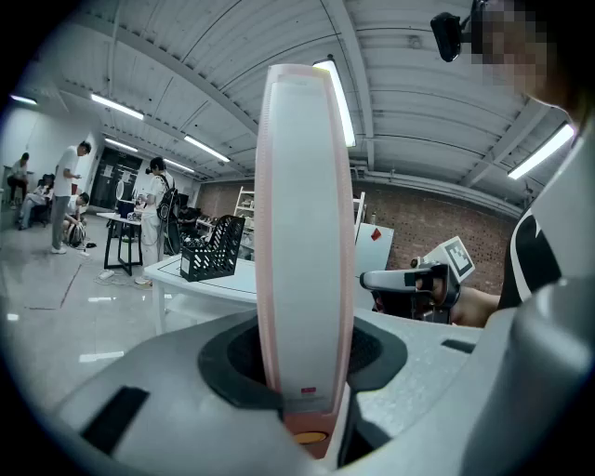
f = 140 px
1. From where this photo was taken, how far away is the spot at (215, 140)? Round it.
That's 114 inches.
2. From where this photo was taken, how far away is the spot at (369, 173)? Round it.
That's 96 inches.
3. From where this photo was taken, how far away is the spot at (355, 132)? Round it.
That's 75 inches.
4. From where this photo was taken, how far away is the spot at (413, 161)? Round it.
That's 79 inches.
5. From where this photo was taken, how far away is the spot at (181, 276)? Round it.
That's 20 inches.
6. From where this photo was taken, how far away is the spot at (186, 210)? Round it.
That's 152 inches.
